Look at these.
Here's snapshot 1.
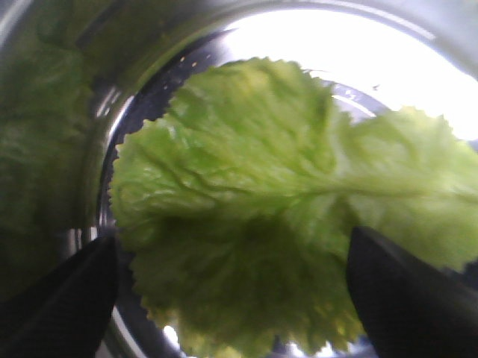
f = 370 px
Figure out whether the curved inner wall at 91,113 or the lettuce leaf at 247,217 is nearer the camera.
the lettuce leaf

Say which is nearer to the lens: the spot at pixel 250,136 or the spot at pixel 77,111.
the spot at pixel 250,136

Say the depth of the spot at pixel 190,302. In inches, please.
5.0 in

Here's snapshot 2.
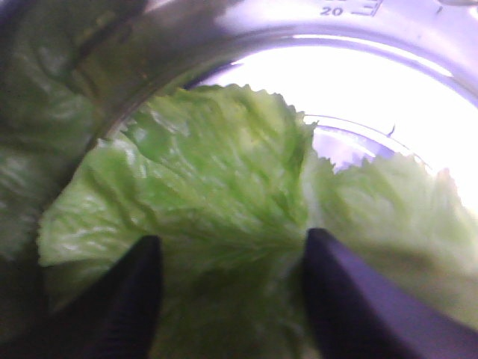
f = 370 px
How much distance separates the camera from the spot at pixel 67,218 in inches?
4.7 in

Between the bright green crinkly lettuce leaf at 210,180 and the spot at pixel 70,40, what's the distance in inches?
2.4 in

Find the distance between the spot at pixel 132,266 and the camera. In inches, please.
3.6 in

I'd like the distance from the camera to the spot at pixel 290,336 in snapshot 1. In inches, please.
4.9 in

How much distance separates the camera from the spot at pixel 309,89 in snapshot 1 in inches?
4.7 in

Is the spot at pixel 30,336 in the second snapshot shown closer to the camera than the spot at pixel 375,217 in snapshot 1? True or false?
true

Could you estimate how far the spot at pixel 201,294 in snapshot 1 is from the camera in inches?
4.9 in

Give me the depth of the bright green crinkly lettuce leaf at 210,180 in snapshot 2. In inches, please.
4.8 in

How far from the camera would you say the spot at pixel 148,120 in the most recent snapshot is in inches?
4.8 in

